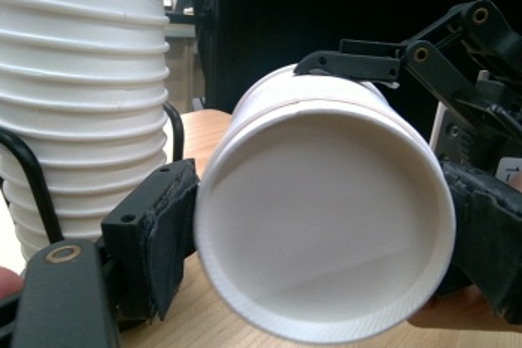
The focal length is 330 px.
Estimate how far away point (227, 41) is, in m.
1.475
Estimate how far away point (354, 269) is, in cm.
8.0
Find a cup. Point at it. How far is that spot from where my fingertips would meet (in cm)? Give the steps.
Where the fingertips would meet: at (309, 196), depth ≈ 11.4 cm
Cup: at (322, 220), depth ≈ 7.8 cm
Forward = object depth - fingertip depth = 7.8 - 11.4 = -3.6 cm
Right of the fingertips ≈ 0.0 cm
Down from the fingertips ≈ 0.4 cm
Distance = √(forward² + right² + down²) = √((-3.6)² + 0.0² + 0.4²) = 3.6 cm
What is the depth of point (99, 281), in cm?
6.0
